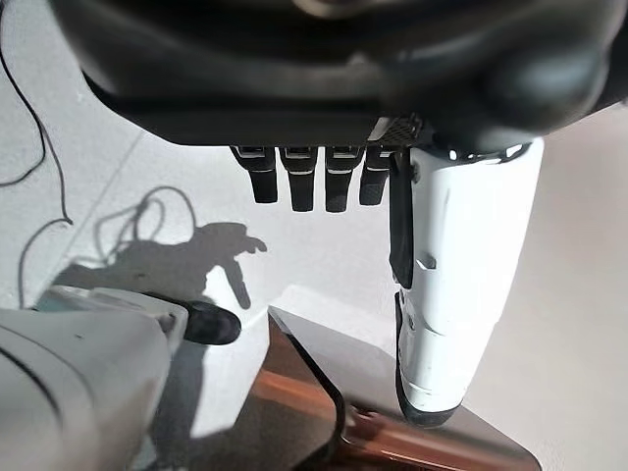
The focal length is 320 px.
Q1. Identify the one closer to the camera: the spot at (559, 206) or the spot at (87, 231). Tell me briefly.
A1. The spot at (87, 231) is the nearer one.

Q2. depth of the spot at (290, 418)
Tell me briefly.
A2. Around 23 inches.

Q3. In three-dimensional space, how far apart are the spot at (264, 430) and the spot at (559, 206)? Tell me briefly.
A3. approx 41 inches

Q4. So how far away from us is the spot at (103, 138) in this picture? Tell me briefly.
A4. It's roughly 21 inches from the lens.

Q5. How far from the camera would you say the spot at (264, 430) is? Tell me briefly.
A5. Somewhere near 22 inches.

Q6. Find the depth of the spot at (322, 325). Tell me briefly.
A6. About 25 inches from the camera.

